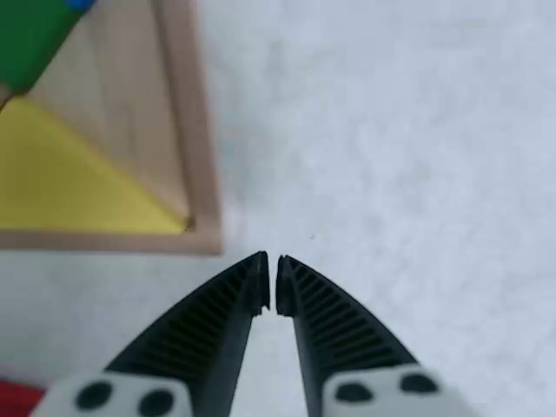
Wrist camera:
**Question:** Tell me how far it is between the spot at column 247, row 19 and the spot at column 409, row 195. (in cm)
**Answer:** They're about 8.0 cm apart.

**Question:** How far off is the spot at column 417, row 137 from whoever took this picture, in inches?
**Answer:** Approximately 5.2 in.

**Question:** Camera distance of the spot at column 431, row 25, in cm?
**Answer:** 11.8 cm from the camera.

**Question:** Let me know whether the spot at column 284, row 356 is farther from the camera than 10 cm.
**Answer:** Yep.

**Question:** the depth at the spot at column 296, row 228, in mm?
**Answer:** Estimated at 149 mm.

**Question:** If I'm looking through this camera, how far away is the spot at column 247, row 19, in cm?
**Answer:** Looks like 12.0 cm.

